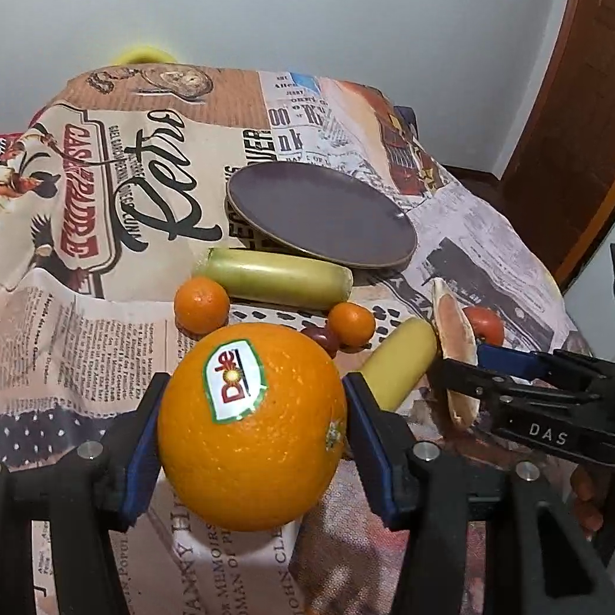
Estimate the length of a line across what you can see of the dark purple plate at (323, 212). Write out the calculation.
Actual size ≈ 19.4 cm
Edge pixels: (232, 175), (414, 251)
Size in the image = √((414 - 232)² + (251 - 175)²) = 197 px
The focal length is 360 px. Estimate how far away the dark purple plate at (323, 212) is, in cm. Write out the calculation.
Distance from the camera = focal length × actual size / size in the image = 360 × 19.4 / 197 = 35.5 cm
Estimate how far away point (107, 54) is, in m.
1.033
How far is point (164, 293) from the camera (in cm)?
26.1
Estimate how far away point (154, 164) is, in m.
0.371
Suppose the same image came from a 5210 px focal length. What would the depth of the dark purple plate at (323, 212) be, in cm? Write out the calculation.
Distance from the camera = focal length × actual size / size in the image = 5210 × 19.4 / 197 = 513.1 cm
